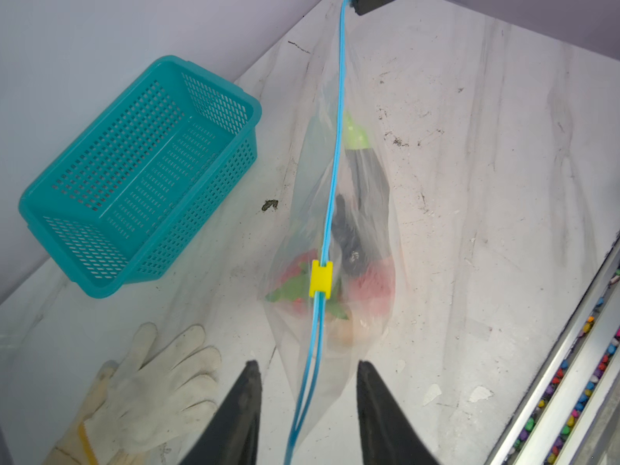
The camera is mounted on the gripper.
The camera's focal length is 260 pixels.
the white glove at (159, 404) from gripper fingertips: 39.5 cm
